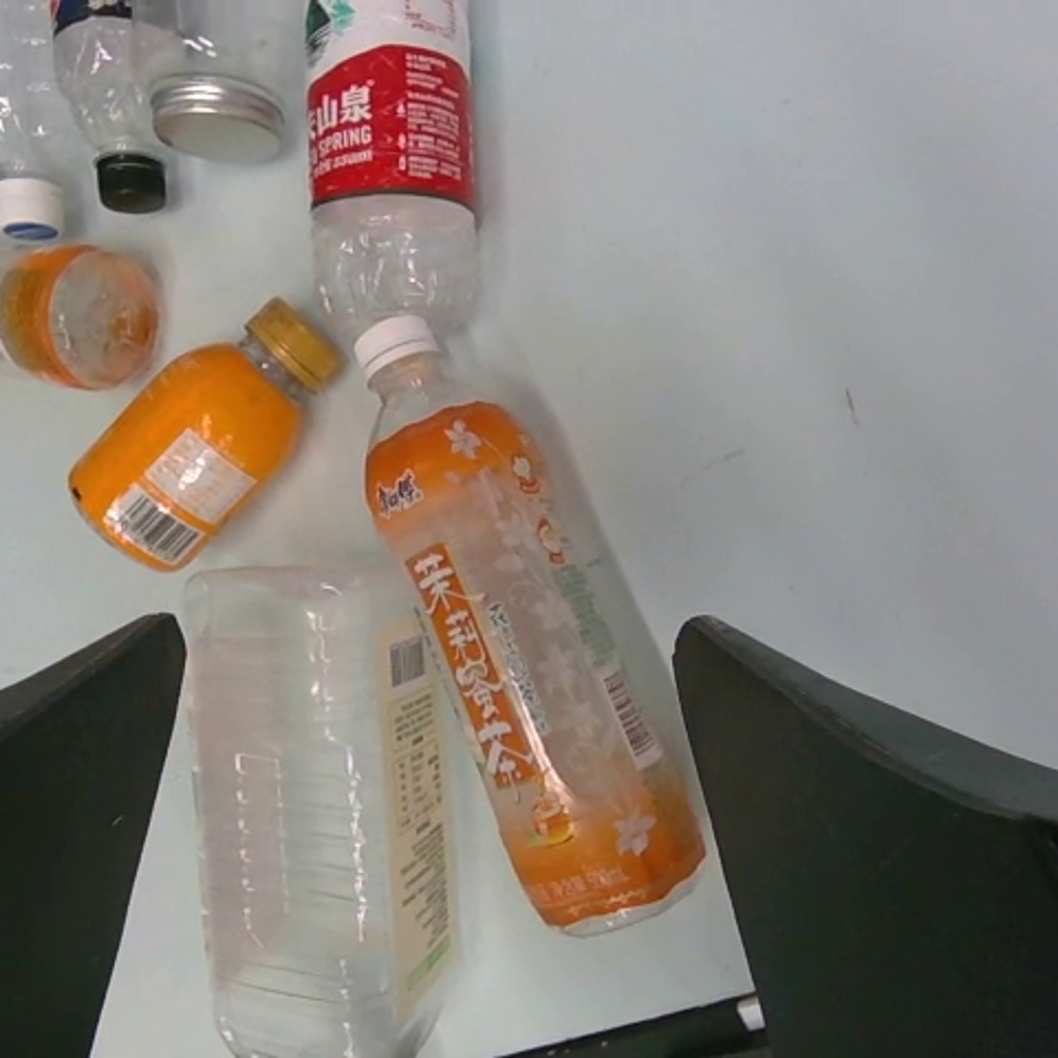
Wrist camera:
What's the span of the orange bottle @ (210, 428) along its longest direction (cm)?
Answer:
11.5 centimeters
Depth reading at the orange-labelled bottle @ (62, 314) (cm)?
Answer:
36.6 centimeters
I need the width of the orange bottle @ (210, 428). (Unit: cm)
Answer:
6.0 centimeters
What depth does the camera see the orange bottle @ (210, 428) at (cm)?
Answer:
33.4 centimeters
